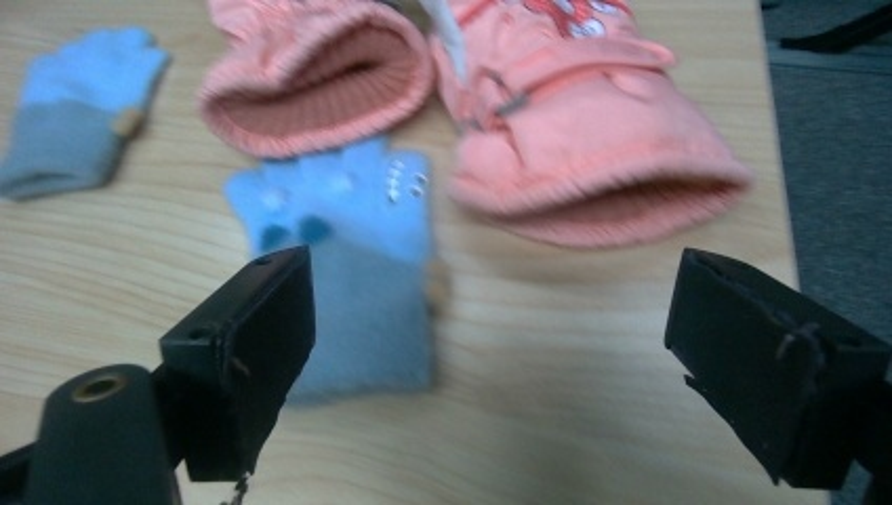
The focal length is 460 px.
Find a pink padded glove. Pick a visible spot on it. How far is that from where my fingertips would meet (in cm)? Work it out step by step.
Where the fingertips would meet: pixel (481, 287), depth ≈ 11.2 cm
Pink padded glove: pixel (320, 78), depth ≈ 19.1 cm
Forward = object depth − fingertip depth = 19.1 − 11.2 = 7.9 cm
Right of the fingertips ≈ -6.1 cm
Down from the fingertips ≈ -8.2 cm
Total distance = √(forward² + right² + down²) = √(7.9² + (-6.1)² + (-8.2)²) = 12.9 cm
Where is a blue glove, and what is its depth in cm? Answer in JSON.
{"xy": [91, 81], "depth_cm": 24.8}
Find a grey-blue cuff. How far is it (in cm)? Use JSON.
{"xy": [66, 144], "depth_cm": 21.6}
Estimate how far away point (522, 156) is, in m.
0.152
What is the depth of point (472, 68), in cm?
18.2
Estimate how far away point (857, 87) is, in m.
0.905
